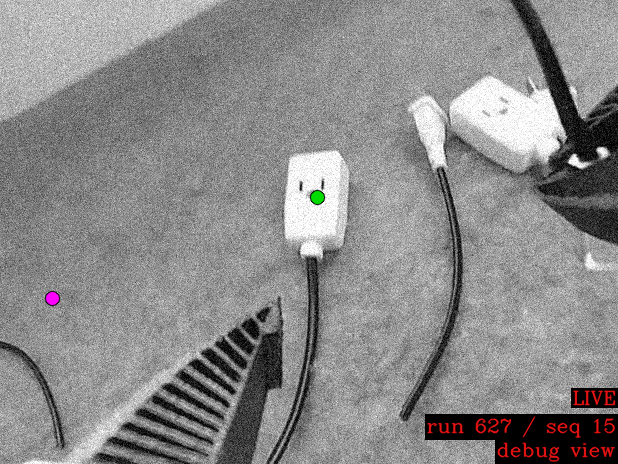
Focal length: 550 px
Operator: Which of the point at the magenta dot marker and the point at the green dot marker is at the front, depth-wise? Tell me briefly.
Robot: the point at the green dot marker
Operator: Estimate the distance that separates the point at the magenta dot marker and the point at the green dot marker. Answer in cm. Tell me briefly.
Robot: Around 16.9 cm.
